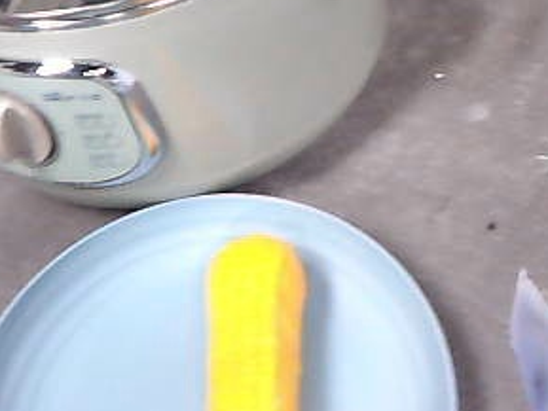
- Range to the surface at (x=109, y=69)?
- about 13.4 in
- How long would a straight line from the surface at (x=59, y=23) to the surface at (x=109, y=69) be?
- about 1.0 in
- Which is closer to where the photo was taken from, the surface at (x=59, y=23) or the surface at (x=33, y=307)?
- the surface at (x=59, y=23)
